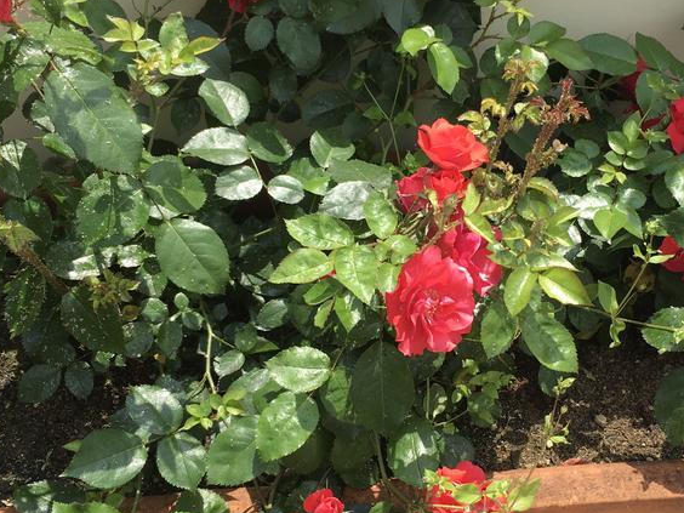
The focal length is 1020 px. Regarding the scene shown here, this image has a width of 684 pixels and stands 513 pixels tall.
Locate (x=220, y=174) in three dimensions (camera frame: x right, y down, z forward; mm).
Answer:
(-147, -100, 1251)

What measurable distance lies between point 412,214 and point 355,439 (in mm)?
270

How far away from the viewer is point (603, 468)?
1168mm

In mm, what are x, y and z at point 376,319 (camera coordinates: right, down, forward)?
(37, 67, 1087)

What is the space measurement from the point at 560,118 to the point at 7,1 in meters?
0.50

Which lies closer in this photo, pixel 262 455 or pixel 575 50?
pixel 262 455

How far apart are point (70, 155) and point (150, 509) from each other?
44cm

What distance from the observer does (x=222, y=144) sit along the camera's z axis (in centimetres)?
118

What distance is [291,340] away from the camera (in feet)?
4.29

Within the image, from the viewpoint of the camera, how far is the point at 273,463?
108cm

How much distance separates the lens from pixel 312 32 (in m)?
1.27

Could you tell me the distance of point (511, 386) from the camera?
131 centimetres

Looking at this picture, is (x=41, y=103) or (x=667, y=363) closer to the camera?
(x=41, y=103)

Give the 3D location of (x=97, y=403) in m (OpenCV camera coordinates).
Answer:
(-0.31, 0.19, 1.33)

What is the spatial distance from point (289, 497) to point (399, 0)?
0.61m

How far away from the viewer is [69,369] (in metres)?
1.29

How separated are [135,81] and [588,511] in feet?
2.29

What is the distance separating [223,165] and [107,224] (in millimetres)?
208

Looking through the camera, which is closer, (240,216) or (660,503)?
(660,503)

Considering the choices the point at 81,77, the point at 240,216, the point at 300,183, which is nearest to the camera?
the point at 81,77

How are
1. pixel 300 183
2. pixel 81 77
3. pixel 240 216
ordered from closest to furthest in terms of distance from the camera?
pixel 81 77
pixel 300 183
pixel 240 216

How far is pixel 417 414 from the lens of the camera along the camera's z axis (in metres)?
1.21

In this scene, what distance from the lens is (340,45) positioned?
134cm
